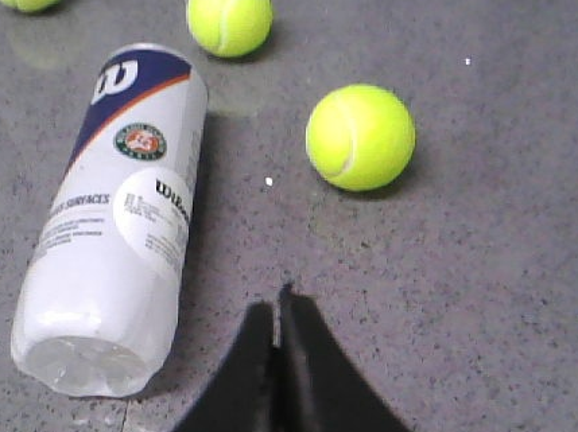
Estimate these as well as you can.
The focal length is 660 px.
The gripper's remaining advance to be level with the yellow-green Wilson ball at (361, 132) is 10.7 in.
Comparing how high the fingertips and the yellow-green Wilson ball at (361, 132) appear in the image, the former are lower.
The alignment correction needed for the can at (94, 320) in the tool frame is 3.1 in to the left and 3.6 in down.
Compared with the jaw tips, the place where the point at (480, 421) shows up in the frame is lower.
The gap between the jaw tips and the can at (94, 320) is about 7.4 in.
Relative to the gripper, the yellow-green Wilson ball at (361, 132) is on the right.
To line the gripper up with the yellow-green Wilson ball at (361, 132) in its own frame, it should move 1.9 in to the right and 1.8 in down.
